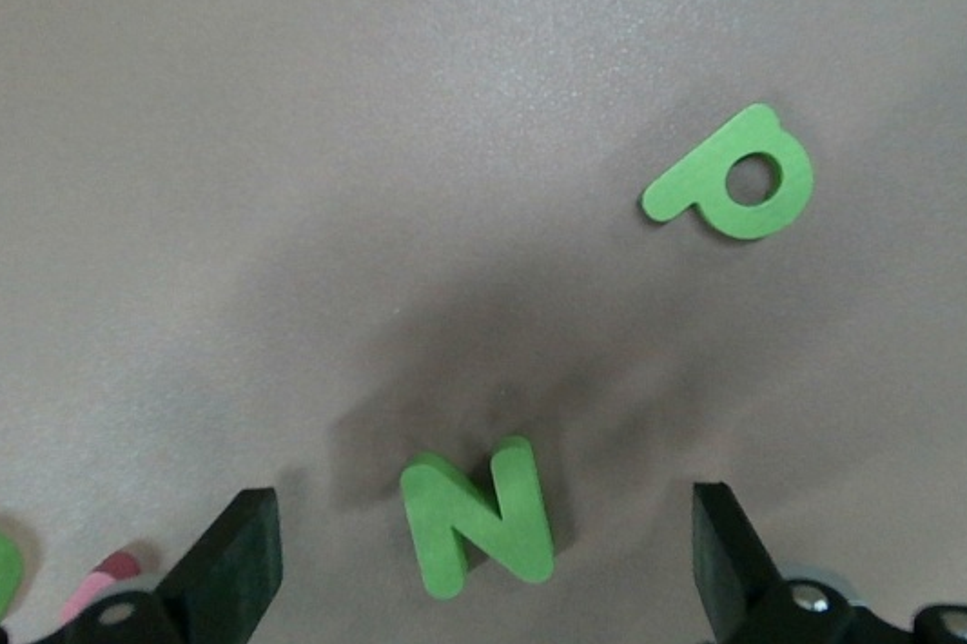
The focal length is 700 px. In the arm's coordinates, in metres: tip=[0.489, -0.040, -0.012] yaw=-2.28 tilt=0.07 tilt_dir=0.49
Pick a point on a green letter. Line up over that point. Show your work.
Green letter: pixel (450, 512)
Going straight down, the gripper lands at: (487, 497)
Error right in the picture ≈ -0.006 m
Error up in the picture ≈ 0.001 m
Picture right, in the arm's axes = (cos(yaw), sin(yaw)) = (cos(-2.28), sin(-2.28)) = (-0.651, -0.759)
Picture up, in the arm's axes = (-sin(yaw), cos(yaw)) = (0.759, -0.651)
Move = error right * picture right + error up * picture up = -0.006 * (-0.651, -0.759) + 0.001 * (0.759, -0.651) = (0.005, 0.004) m
Target = tip + move = (0.489, -0.040) + (0.005, 0.004) = (0.494, -0.036) m
Length of the move = sqrt(0.005^2 + 0.004^2) = 0.006 m
Already lined up (within 0.02 m)? 0.006 < 0.02, so yes
